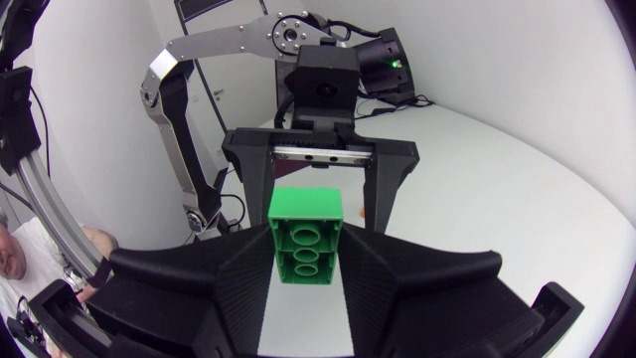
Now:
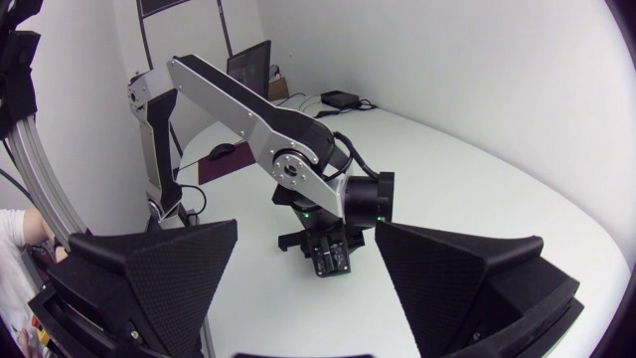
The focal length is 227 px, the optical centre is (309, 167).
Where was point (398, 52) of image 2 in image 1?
[452, 41]
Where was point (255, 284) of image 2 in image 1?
[292, 306]
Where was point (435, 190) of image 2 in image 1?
[497, 203]
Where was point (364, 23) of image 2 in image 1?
[411, 12]
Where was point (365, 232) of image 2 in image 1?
hidden
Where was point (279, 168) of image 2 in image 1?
moved
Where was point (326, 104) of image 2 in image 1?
[381, 101]
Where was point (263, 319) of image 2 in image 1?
[295, 345]
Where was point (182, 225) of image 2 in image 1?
[219, 234]
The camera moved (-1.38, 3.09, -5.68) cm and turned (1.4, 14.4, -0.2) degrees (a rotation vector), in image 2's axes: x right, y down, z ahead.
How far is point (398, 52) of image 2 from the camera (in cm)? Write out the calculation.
Match in image 1: (452, 41)
Lens distortion: too large to triangulate
Depth by eye: about 78.6 cm
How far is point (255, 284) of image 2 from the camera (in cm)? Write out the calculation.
Match in image 1: (292, 306)
Lens distortion: too large to triangulate
Depth by eye: about 37.1 cm
